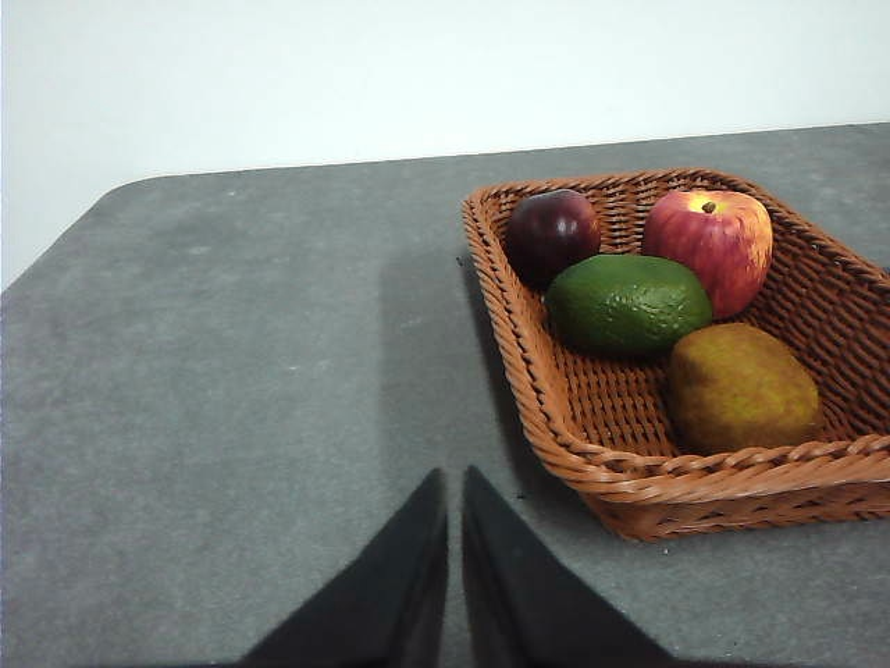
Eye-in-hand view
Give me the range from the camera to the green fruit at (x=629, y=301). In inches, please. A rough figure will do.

~12 in

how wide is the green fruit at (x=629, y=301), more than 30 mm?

Yes

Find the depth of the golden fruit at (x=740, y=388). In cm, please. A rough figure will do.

~25 cm

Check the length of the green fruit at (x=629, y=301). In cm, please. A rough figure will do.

~8 cm

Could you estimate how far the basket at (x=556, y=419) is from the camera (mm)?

~223 mm

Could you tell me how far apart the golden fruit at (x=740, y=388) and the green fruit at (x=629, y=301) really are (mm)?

~77 mm

